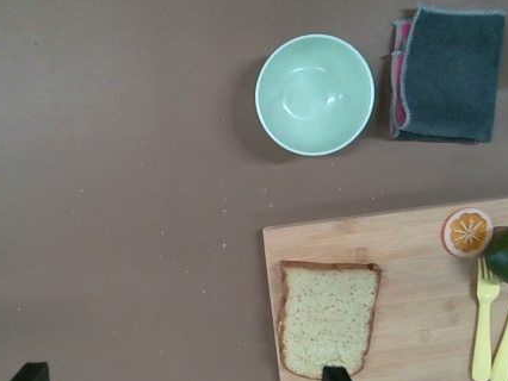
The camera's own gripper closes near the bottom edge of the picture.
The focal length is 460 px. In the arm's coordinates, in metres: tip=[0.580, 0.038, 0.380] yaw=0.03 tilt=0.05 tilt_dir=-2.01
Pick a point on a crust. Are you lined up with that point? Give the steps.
Crust: at (308, 266)
Spot straight below the gripper: (214, 209)
Offset right in the picture ≈ 0.107 m
Offset up in the picture ≈ -0.064 m
Picture right, in the arm's axes = (cos(yaw), sin(yaw)) = (cos(0.03), sin(0.03)) = (1.000, 0.030)
Picture up, in the arm's axes = (-sin(yaw), cos(yaw)) = (-0.030, 1.000)
Move = offset right × picture right + offset up × picture up = 0.107 × (1.000, 0.030) + (-0.064) × (-0.030, 1.000) = (0.109, -0.061) m
New position = tip + move = (0.580, 0.038) + (0.109, -0.061) = (0.689, -0.023) m
Distance to move = √(0.109² + (-0.061)²) = 0.125 m
Lined up (within 0.02 m)? 0.125 ≥ 0.02, so no
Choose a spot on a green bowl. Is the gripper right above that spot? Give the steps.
Green bowl: at (314, 97)
Spot straight below the gripper: (214, 209)
Offset right in the picture ≈ 0.112 m
Offset up in the picture ≈ 0.125 m
Picture right, in the arm's axes = (cos(yaw), sin(yaw)) = (cos(0.03), sin(0.03)) = (1.000, 0.030)
Picture up, in the arm's axes = (-sin(yaw), cos(yaw)) = (-0.030, 1.000)
Move = offset right × picture right + offset up × picture up = 0.112 × (1.000, 0.030) + 0.125 × (-0.030, 1.000) = (0.108, 0.128) m
New position = tip + move = (0.580, 0.038) + (0.108, 0.128) = (0.688, 0.166) m
Distance to move = √(0.108² + 0.128²) = 0.167 m
Lined up (within 0.02 m)? 0.167 ≥ 0.02, so no
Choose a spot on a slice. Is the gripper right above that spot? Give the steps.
Slice: at (329, 297)
Spot straight below the gripper: (214, 209)
Offset right in the picture ≈ 0.131 m
Offset up in the picture ≈ -0.100 m
Picture right, in the arm's axes = (cos(yaw), sin(yaw)) = (cos(0.03), sin(0.03)) = (1.000, 0.030)
Picture up, in the arm's axes = (-sin(yaw), cos(yaw)) = (-0.030, 1.000)
Move = offset right × picture right + offset up × picture up = 0.131 × (1.000, 0.030) + (-0.100) × (-0.030, 1.000) = (0.134, -0.096) m
New position = tip + move = (0.580, 0.038) + (0.134, -0.096) = (0.714, -0.058) m
Distance to move = √(0.134² + (-0.096)²) = 0.165 m
Lined up (within 0.02 m)? 0.165 ≥ 0.02, so no
